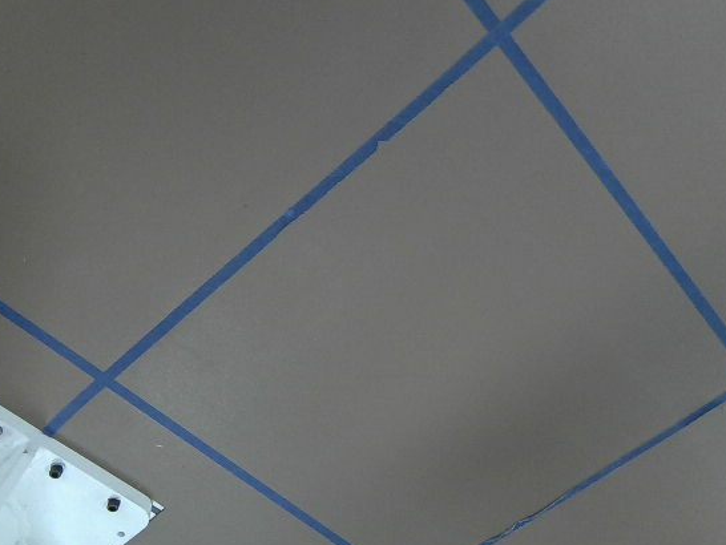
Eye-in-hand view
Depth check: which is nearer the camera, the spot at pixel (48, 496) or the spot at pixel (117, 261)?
Closer: the spot at pixel (117, 261)

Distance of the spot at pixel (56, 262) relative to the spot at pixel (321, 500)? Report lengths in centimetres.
About 31.5 centimeters apart.

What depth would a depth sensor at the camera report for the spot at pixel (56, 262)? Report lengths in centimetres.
I'd say 43.9 centimeters.

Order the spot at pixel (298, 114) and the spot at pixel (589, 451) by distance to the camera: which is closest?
The spot at pixel (298, 114).

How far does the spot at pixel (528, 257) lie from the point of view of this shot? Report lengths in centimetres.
Somewhere near 47.3 centimeters.

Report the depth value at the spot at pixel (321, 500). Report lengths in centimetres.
The depth is 57.6 centimeters.

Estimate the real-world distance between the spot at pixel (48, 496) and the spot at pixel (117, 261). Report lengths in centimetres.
About 23.8 centimeters.

